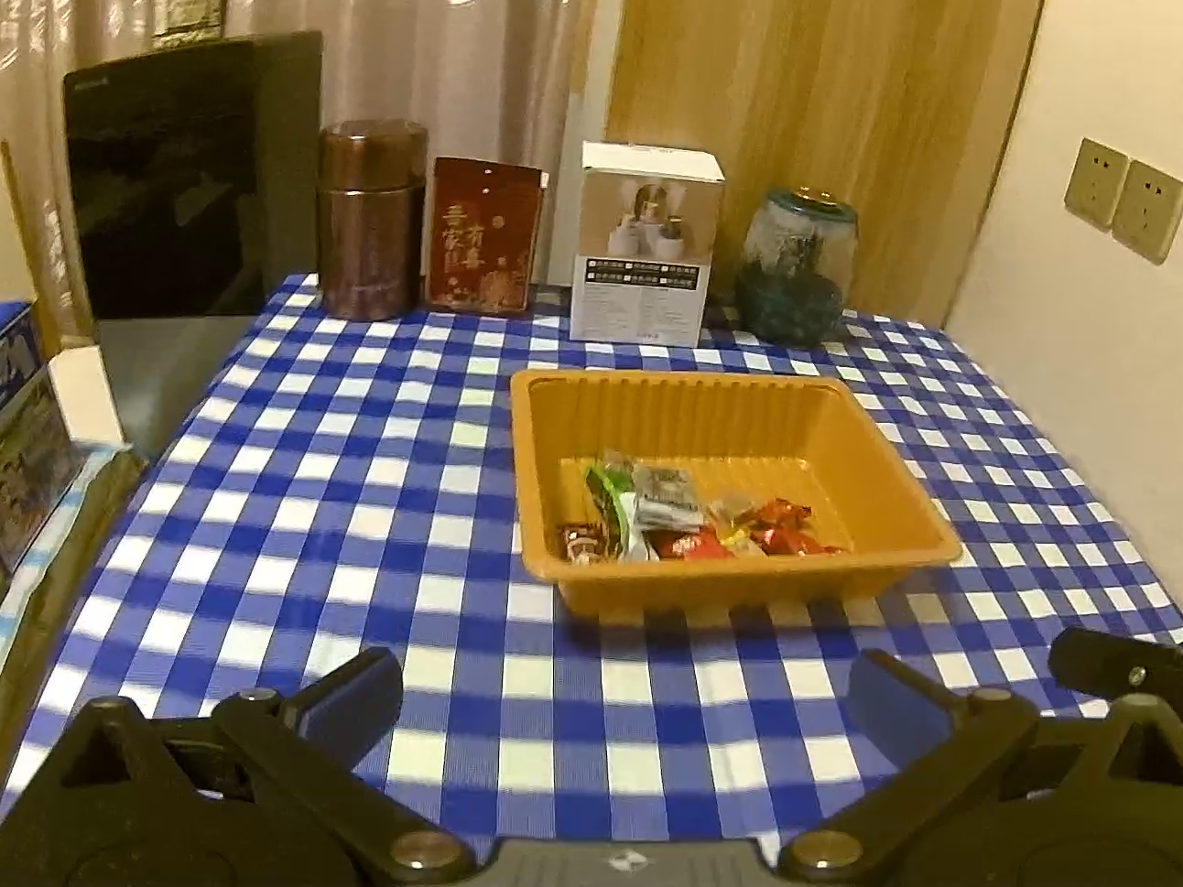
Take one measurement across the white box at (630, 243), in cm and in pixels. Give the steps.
Real size ≈ 12.7 cm
Edges: (579, 240), (710, 250)
Size in pixels = √((710 − 579)² + (250 − 240)²) = 131 px
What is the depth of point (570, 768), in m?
0.325
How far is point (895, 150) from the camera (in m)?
0.715
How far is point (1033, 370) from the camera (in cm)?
70.8
